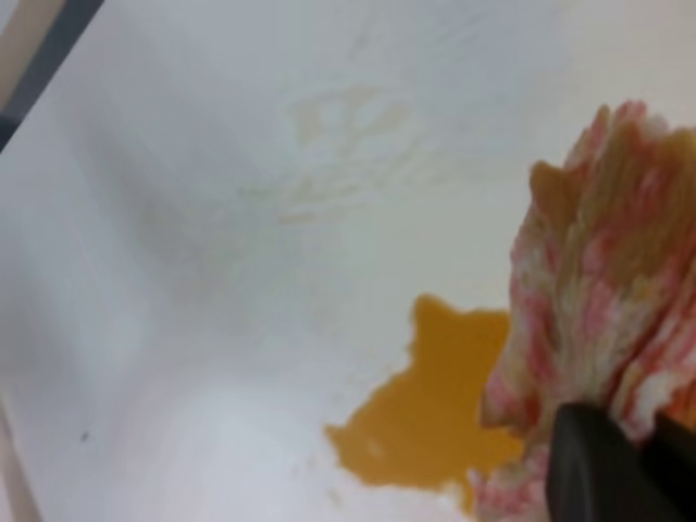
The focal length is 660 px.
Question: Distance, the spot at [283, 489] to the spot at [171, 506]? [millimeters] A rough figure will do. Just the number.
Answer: 79

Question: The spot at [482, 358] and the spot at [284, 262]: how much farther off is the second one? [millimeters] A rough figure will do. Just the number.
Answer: 60

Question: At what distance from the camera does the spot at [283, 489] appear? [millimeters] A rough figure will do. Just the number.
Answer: 327

